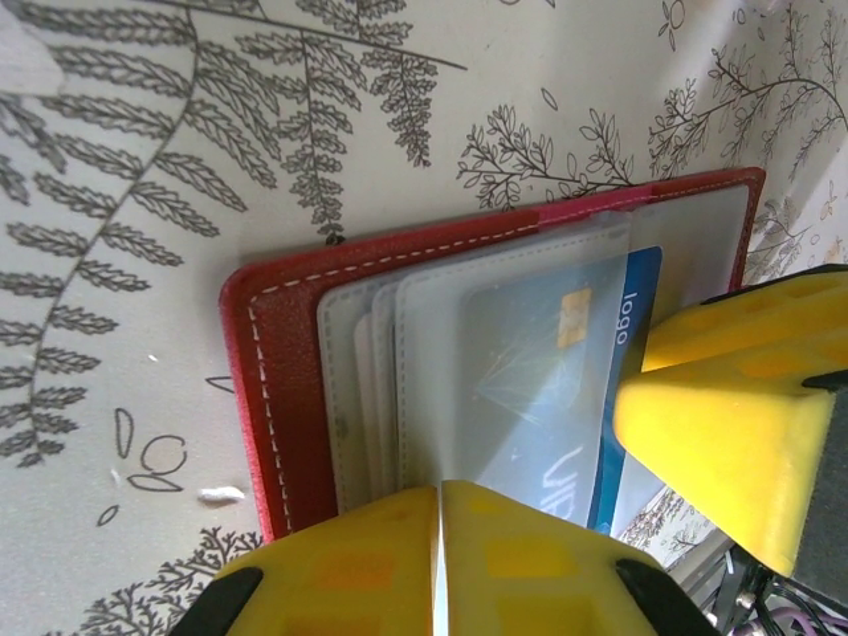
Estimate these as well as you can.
<question>Please say whether the red cover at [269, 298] lies to the right of the robot's hand. Reply YES or NO.</question>
<answer>NO</answer>
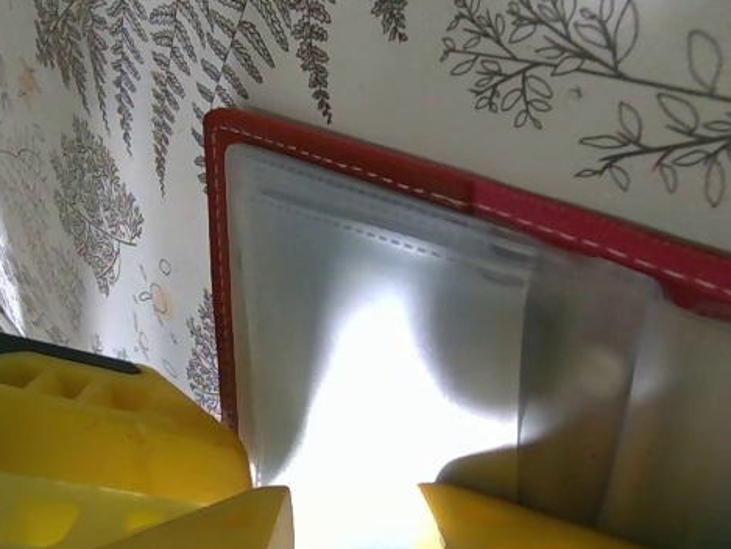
<question>Please say whether the red cover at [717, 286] lies to the right of the robot's hand. Reply YES or NO.</question>
<answer>YES</answer>
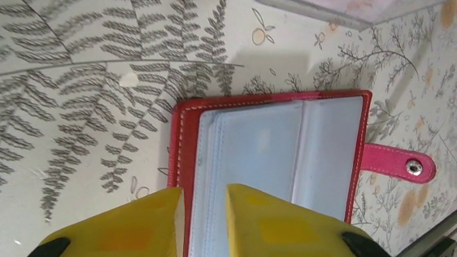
<question>Please say whether the red card holder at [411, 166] lies to the right of the robot's hand. Reply YES or NO.</question>
<answer>YES</answer>
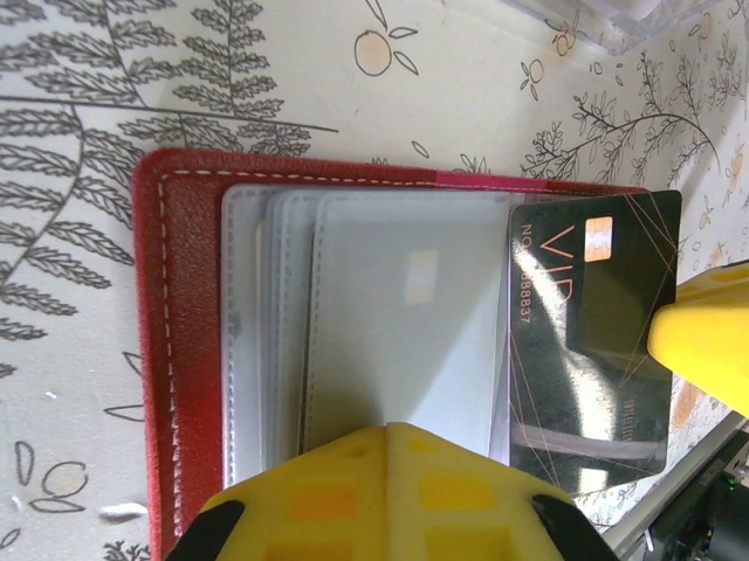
<question>Please say whether the red card holder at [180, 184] lies to the right of the robot's hand. Reply YES or NO.</question>
<answer>NO</answer>
